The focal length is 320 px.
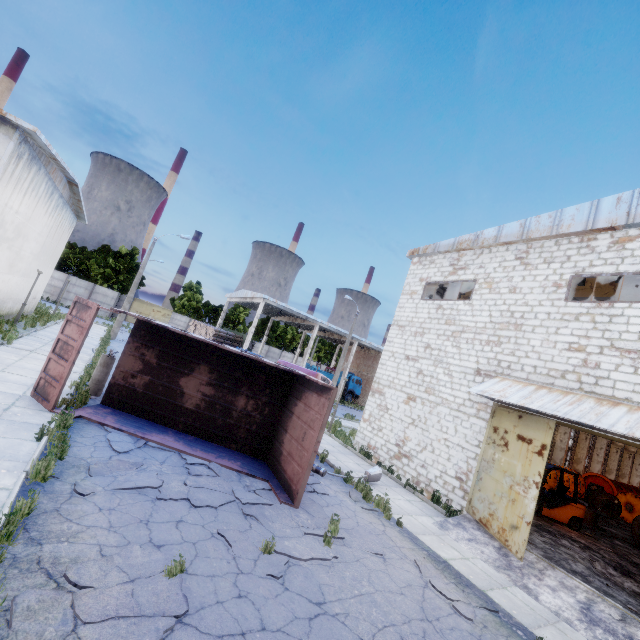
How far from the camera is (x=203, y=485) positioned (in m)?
7.46

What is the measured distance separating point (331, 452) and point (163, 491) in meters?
9.13

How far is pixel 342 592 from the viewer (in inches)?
218

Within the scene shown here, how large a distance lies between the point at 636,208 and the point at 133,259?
178 feet

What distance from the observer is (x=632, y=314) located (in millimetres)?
9578

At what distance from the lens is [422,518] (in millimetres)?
10367

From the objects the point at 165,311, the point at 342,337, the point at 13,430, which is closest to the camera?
the point at 13,430

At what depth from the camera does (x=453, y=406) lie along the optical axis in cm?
1311

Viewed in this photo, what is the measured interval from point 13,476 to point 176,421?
4.68 meters

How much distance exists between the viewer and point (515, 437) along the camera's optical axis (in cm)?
1027

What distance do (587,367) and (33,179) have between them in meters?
23.1

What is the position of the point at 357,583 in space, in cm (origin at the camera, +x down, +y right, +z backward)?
(489, 70, -593)

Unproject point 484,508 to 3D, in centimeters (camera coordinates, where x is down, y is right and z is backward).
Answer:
(620, 541, -1053)

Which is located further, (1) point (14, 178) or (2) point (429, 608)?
(1) point (14, 178)

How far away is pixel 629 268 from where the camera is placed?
10031 mm

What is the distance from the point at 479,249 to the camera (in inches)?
583

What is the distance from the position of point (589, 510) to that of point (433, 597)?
1585 cm

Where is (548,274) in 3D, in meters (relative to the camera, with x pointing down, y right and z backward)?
(-1.70, 8.52, -11.94)

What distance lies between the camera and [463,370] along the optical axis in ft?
43.7

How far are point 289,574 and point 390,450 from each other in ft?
33.4

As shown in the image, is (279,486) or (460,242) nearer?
(279,486)

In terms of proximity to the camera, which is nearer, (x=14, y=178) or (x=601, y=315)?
(x=601, y=315)

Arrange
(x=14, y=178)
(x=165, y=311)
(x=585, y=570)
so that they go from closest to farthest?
(x=585, y=570), (x=14, y=178), (x=165, y=311)
